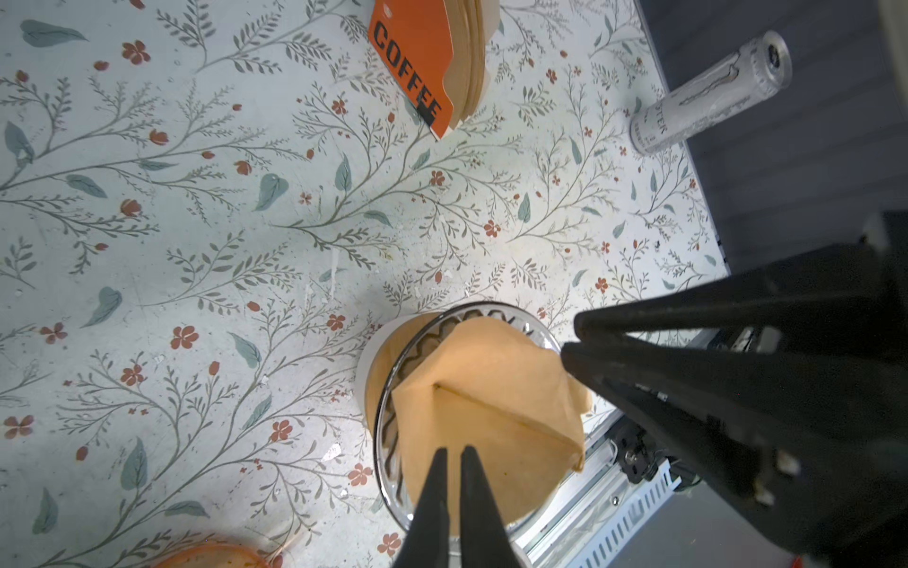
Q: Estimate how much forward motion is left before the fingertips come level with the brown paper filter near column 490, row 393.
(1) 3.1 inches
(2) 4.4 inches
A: (1)
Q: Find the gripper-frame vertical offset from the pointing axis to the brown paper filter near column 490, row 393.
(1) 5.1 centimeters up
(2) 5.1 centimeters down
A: (2)
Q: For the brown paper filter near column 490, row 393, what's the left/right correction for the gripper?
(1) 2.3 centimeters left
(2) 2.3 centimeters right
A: (2)
